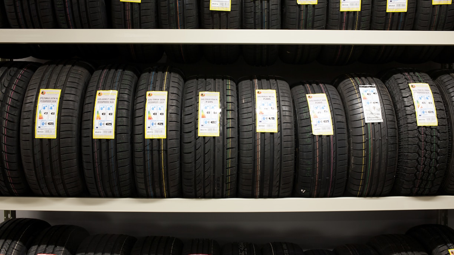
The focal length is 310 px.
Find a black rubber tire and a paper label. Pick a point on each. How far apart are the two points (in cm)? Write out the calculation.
Black rubber tire: pixel (63, 149), depth ≈ 131.8 cm
Paper label: pixel (47, 113), depth ≈ 132.6 cm
Gap across the image ≈ 17.0 cm
Depth gap = 132.6 − 131.8 = 0.8 cm
Distance = √(gap across the image² + depth gap²) = √(17.0² + 0.8²) = 17.0 cm
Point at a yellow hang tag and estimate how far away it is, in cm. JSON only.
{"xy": [105, 114], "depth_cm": 133.0}
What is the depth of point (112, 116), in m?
1.329
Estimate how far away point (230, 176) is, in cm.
134.5
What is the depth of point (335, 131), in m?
1.360
